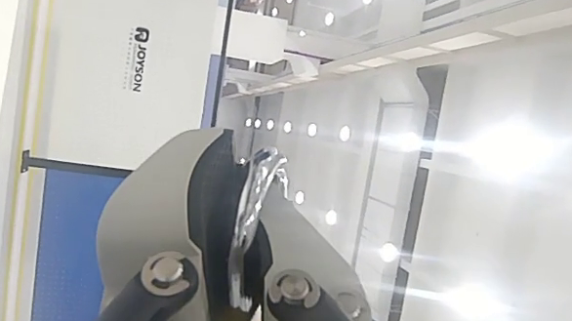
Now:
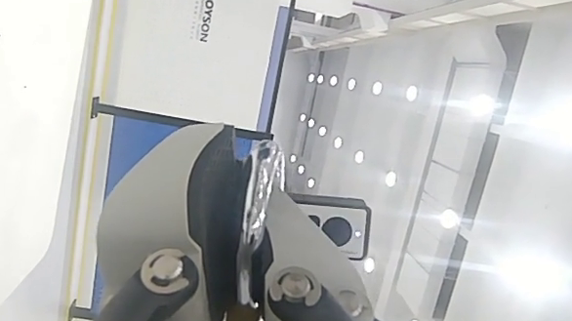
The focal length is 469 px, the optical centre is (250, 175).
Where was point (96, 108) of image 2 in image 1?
[26, 162]
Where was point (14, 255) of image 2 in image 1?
out of view
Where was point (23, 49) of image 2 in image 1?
out of view
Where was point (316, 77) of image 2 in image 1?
[253, 122]
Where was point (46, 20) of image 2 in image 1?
out of view
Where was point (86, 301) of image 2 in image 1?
out of view
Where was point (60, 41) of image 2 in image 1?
out of view
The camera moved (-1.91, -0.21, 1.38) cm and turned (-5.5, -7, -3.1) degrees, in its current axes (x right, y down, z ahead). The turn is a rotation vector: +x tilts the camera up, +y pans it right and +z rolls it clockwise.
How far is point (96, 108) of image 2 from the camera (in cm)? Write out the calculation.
Match in image 1: (26, 162)
Lens distortion: small
Without the rotation = (26, 162) rotated by (5.5, 7, 3.1) degrees = (93, 108)
Disparity in x = 93 − 96 = -3 px, too small to triangulate
Depth by eye ≈ 302.4 cm
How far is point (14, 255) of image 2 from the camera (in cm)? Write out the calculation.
Match in image 1: out of view, so can't triangulate
Depth by eye ≈ 50.0 cm
